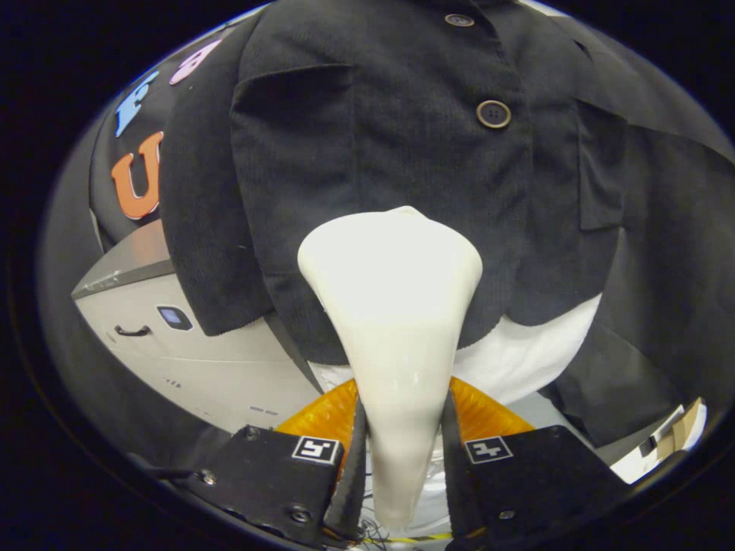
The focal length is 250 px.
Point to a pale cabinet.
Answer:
(172, 337)

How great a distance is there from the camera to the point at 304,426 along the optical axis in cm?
8.4

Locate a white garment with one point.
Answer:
[531, 360]

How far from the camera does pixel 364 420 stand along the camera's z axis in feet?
0.309

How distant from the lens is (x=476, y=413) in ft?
0.281

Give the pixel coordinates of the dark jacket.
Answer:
(403, 152)

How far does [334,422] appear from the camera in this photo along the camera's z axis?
8.9cm

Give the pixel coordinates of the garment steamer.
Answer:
[393, 328]

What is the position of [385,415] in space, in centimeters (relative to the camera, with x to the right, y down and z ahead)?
(0.5, 7.4, 9.6)

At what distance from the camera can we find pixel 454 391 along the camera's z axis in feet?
0.358

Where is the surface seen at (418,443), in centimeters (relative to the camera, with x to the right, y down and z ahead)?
(2.0, 9.1, 8.8)

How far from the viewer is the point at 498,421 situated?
7.5cm

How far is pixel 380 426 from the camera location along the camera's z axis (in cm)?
9.5

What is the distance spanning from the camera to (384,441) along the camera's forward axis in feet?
0.300
